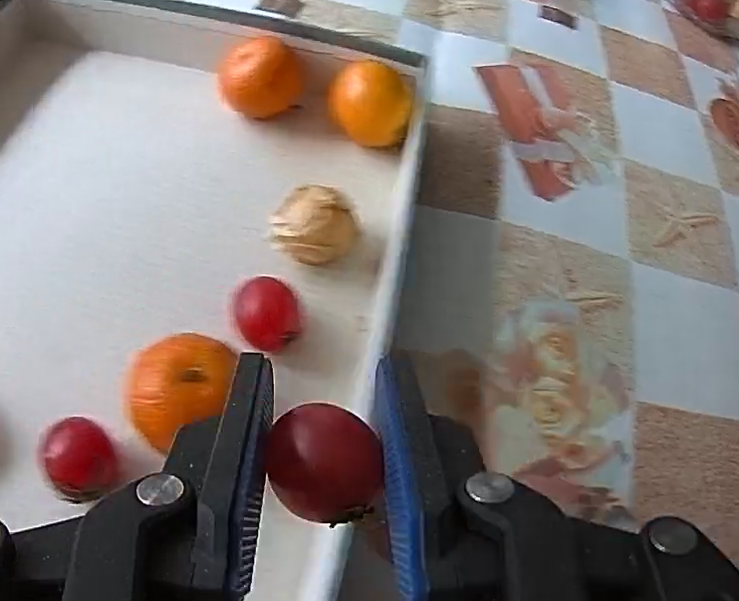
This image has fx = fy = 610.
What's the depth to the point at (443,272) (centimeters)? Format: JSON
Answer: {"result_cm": 23.3}
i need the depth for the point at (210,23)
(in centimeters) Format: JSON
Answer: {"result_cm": 24.7}
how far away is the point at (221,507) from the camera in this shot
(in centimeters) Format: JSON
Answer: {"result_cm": 7.8}
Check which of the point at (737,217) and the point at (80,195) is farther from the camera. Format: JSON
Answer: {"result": "point at (737,217)"}
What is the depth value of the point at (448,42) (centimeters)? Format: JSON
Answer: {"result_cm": 31.2}
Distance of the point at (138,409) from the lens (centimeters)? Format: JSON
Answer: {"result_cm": 15.6}
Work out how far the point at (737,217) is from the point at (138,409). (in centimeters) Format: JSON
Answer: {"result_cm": 29.2}
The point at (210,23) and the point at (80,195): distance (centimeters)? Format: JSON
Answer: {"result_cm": 9.8}
